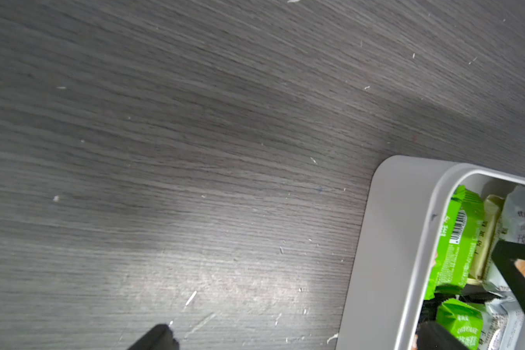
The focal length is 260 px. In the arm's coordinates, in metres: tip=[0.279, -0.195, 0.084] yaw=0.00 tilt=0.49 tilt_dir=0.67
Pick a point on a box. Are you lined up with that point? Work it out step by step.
Box: pixel (389, 258)
Spot straight below the gripper: (242, 263)
Offset right in the picture: about 0.084 m
Offset up in the picture: about 0.002 m
Picture right, in the arm's axes = (cos(yaw), sin(yaw)) = (cos(0.00), sin(0.00)) = (1.000, 0.000)
Picture up, in the arm's axes = (-sin(yaw), cos(yaw)) = (0.000, 1.000)
Move = offset right * picture right + offset up * picture up = 0.084 * (1.000, 0.000) + 0.002 * (0.000, 1.000) = (0.084, 0.002) m
New position = tip + move = (0.279, -0.195) + (0.084, 0.002) = (0.363, -0.193) m
Length of the move = sqrt(0.084^2 + 0.002^2) = 0.084 m
Lined up (within 0.02 m)? 0.084 >= 0.02, so no
